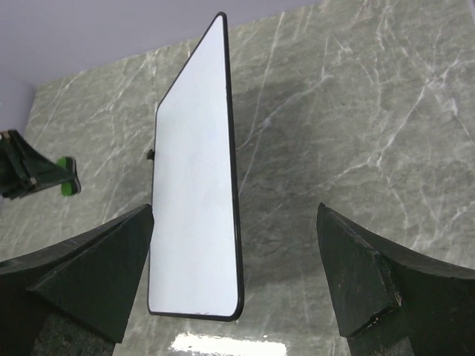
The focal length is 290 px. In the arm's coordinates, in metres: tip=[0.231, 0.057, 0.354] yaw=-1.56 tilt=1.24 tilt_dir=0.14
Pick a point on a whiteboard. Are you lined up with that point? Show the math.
Whiteboard: pixel (195, 276)
Spot straight below the gripper: (320, 256)
Gap right in the picture ≈ -0.136 m
Gap up in the picture ≈ -0.031 m
Picture right, in the arm's axes = (cos(yaw), sin(yaw)) = (cos(-1.56), sin(-1.56)) = (0.011, -1.000)
Picture up, in the arm's axes = (-sin(yaw), cos(yaw)) = (1.000, 0.011)
Move = gap right × picture right + gap up × picture up = -0.136 × (0.011, -1.000) + (-0.031) × (1.000, 0.011) = (-0.032, 0.136) m
Target = tip + move = (0.231, 0.057) + (-0.032, 0.136) = (0.199, 0.193) m
Distance to move = √((-0.032)² + 0.136²) = 0.140 m
Lined up (within 0.02 m)? 0.140 ≥ 0.02, so no
